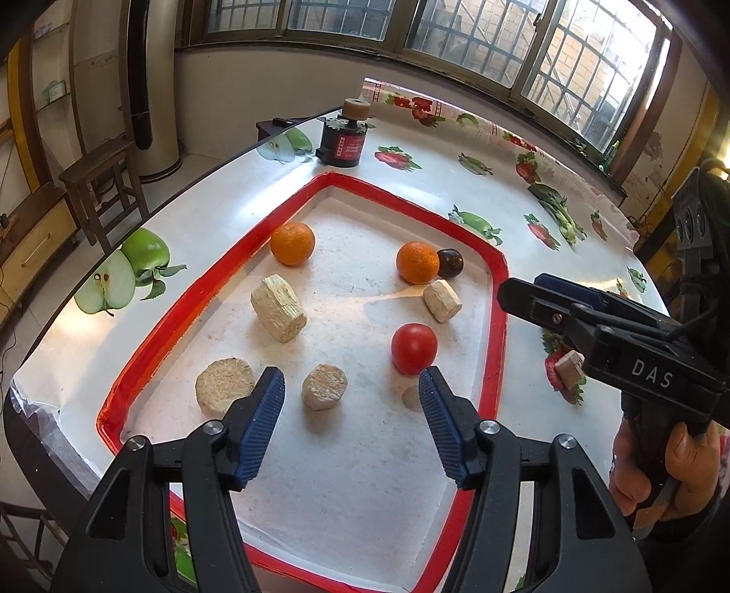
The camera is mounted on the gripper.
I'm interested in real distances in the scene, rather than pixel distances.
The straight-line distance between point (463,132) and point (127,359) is 26.7 in.
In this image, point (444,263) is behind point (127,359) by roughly 3.7 in.
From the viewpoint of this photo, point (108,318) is 6.0 in away.
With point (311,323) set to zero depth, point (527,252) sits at 5.1 in.
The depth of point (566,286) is 6.0 in.
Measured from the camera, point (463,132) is 19.9 in away.
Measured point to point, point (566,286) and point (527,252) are 8.1 in apart.
